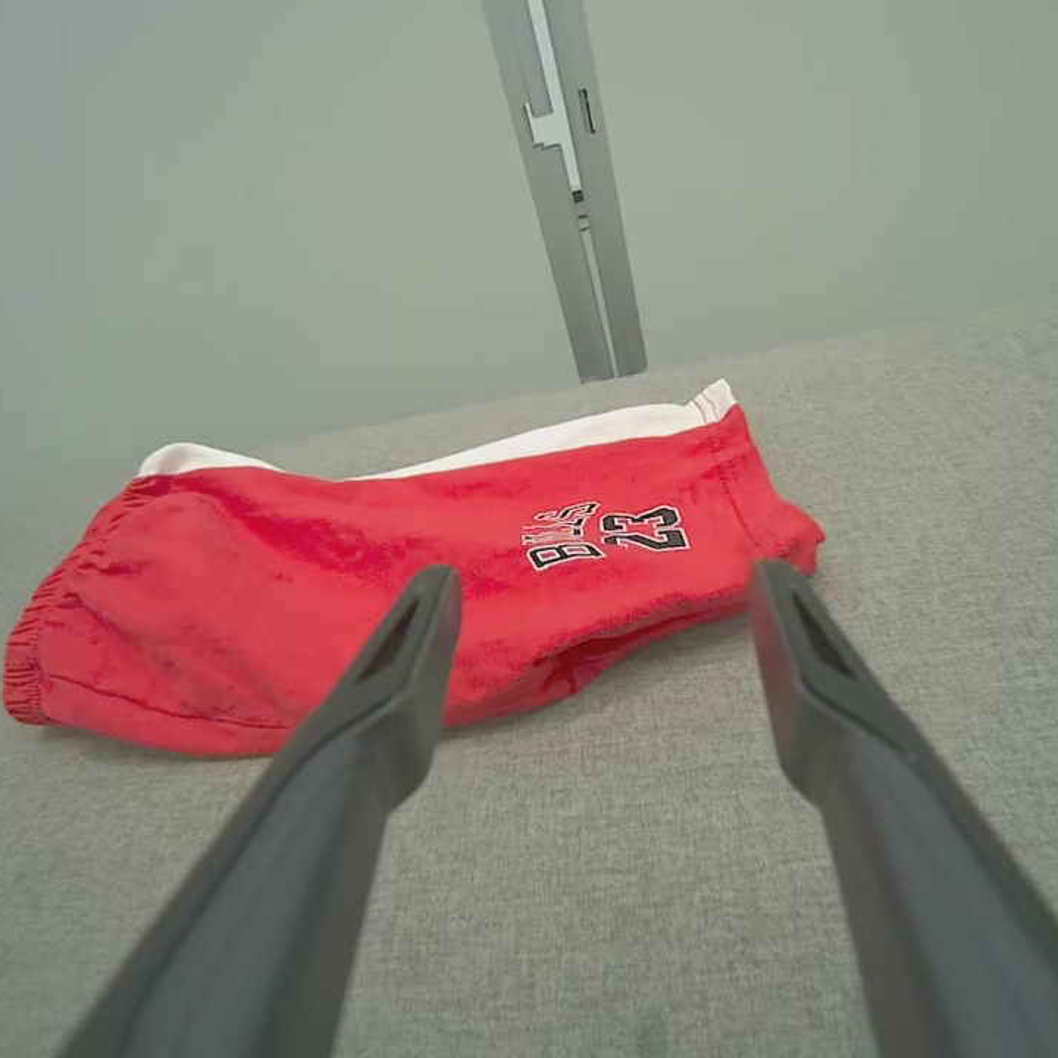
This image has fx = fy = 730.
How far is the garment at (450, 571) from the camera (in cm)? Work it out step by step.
Physical size ≈ 29.6 cm
Endpoints: (19, 621), (819, 529)
Size in pixels = √((819 − 19)² + (621 − 529)²) = 805 px
Depth = focal length × physical size / size in pixels = 730 × 29.6 / 805 = 26.8 cm
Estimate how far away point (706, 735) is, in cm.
21.5
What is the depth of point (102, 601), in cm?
26.4
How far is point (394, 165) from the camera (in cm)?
66.9
